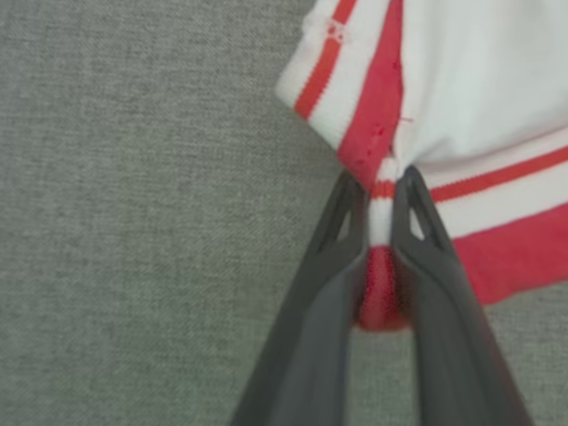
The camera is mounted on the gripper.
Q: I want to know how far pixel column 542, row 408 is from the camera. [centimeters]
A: 12.0 centimeters
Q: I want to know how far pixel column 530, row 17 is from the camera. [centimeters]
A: 11.5 centimeters
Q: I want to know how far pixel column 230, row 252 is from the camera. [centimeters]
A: 12.8 centimeters
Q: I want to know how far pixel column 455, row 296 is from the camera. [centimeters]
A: 7.0 centimeters
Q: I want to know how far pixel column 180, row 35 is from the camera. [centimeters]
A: 13.5 centimeters
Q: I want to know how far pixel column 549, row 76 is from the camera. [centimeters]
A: 11.3 centimeters
